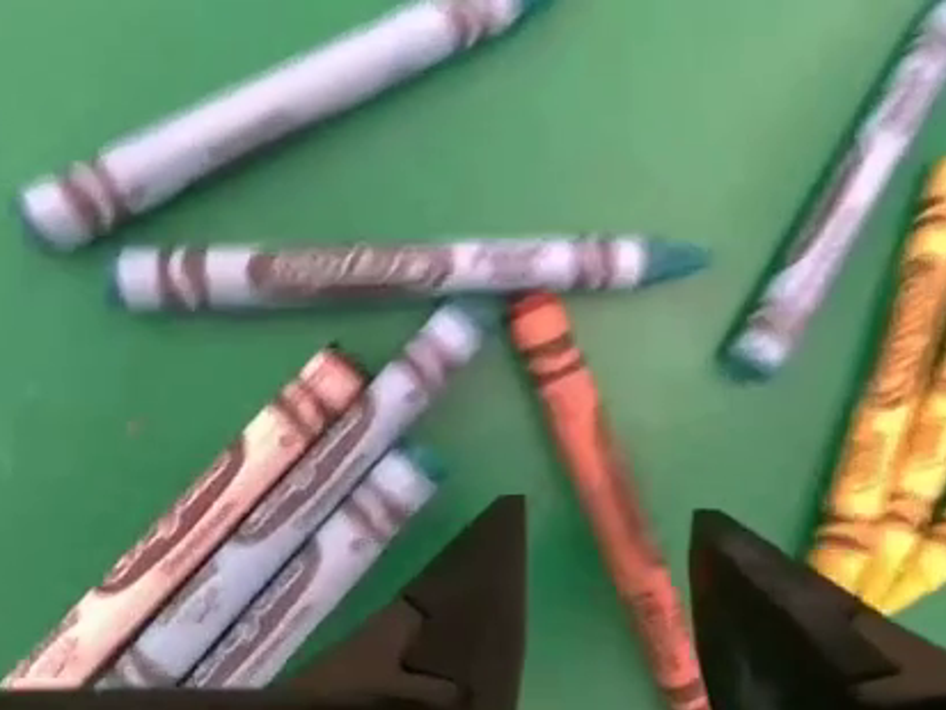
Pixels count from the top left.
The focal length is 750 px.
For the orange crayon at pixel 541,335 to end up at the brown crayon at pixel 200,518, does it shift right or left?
left
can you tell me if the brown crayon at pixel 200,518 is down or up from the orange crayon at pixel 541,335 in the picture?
down
